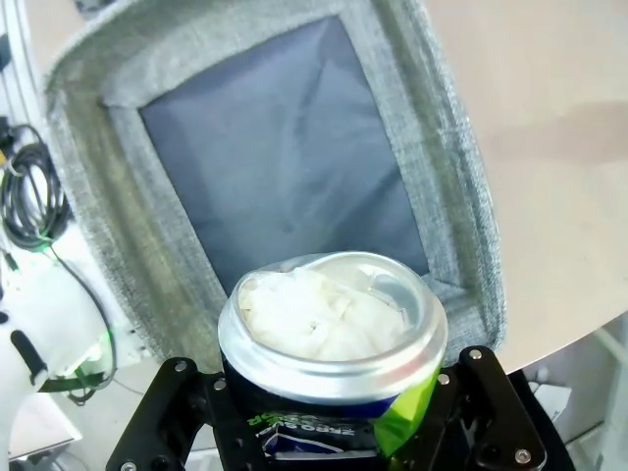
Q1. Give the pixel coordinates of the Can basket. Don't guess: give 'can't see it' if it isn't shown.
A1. (118,227)

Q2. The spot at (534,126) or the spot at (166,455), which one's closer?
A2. spot at (166,455)

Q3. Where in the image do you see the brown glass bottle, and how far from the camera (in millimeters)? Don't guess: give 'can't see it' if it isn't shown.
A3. can't see it

